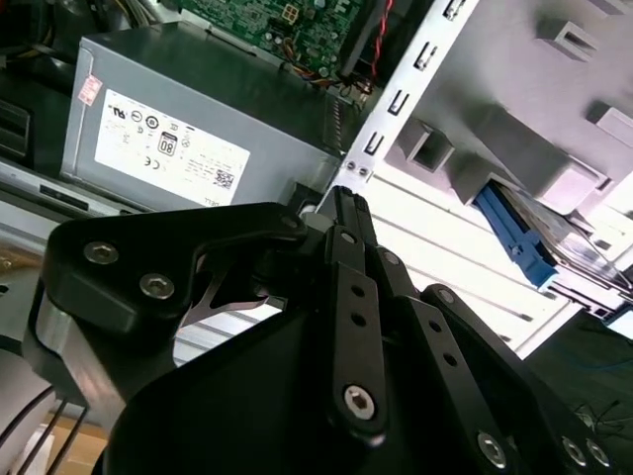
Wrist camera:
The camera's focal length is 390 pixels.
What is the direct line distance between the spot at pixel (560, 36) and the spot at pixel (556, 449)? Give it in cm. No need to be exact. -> 32cm
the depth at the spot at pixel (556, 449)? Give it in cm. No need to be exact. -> 8cm
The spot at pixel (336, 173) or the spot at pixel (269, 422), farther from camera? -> The spot at pixel (336, 173)
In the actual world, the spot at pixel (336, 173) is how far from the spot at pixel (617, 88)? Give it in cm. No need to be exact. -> 29cm
